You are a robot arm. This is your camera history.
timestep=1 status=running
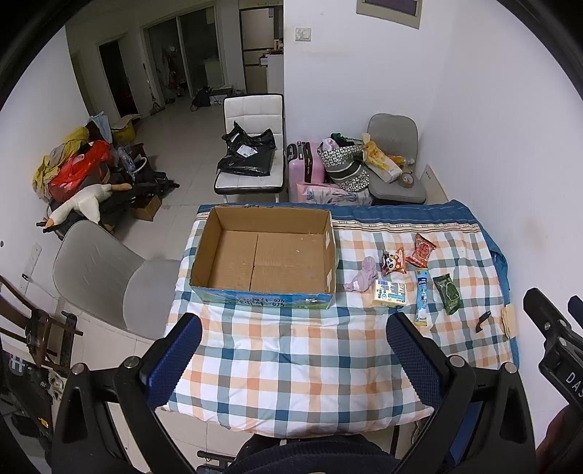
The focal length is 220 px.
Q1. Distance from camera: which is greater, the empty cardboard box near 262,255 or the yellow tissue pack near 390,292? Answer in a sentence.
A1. My answer is the empty cardboard box.

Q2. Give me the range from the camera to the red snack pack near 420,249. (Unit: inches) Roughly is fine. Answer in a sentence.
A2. I'd say 25 inches.

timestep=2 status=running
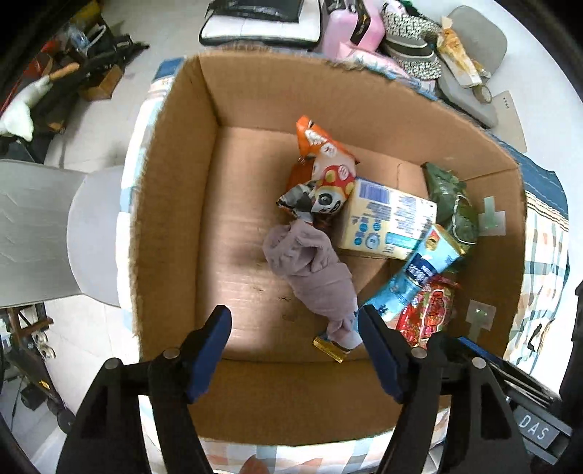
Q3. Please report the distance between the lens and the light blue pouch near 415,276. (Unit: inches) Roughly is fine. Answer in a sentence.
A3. The camera is 7 inches from the light blue pouch near 415,276.

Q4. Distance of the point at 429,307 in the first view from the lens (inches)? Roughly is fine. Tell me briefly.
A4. Roughly 21 inches from the viewpoint.

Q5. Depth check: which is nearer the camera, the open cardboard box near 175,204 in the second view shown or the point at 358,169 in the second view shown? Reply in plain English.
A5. the open cardboard box near 175,204 in the second view shown

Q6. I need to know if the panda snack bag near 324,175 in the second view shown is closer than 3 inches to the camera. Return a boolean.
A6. false

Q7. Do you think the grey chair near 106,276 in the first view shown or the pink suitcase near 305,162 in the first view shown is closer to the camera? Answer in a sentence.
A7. The grey chair is closest.

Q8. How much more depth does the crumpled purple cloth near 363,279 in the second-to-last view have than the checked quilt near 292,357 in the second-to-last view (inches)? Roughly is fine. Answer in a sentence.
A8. I'd say 4 inches.

